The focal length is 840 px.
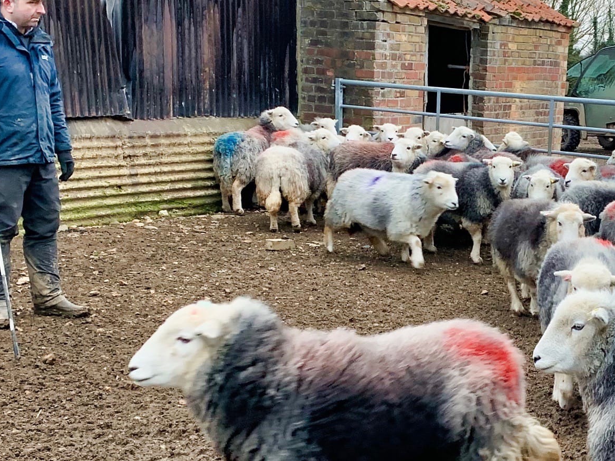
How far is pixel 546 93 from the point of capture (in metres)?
14.6

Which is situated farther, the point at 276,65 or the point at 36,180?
the point at 276,65

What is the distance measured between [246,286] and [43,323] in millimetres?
1716

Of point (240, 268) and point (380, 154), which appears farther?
point (380, 154)

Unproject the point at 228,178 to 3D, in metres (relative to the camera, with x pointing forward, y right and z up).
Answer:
(10.00, -0.95, 0.62)

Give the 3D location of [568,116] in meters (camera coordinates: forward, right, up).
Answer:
(20.04, 6.15, 2.69)

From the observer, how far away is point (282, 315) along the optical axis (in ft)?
18.9

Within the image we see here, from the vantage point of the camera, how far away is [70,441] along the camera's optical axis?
376 cm

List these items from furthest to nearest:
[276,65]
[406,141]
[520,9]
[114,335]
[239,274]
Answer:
1. [520,9]
2. [276,65]
3. [406,141]
4. [239,274]
5. [114,335]

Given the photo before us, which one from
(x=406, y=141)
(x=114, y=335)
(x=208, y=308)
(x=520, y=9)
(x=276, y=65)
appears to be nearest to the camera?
(x=208, y=308)

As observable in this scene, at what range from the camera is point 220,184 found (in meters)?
10.2

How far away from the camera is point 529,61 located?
14044mm

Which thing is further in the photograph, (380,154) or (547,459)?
(380,154)

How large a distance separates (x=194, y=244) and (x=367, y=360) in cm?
549

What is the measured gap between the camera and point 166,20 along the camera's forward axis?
9.80 meters

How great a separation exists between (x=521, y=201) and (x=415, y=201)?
48.3 inches

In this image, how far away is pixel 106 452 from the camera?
144 inches

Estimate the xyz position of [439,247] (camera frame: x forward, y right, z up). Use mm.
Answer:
(8513, 1335, -169)

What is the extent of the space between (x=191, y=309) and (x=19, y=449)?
132cm

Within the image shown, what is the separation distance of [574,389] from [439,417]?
1994 millimetres

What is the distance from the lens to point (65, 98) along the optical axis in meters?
8.84

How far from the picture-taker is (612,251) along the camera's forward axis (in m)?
4.89

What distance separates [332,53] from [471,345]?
8815mm
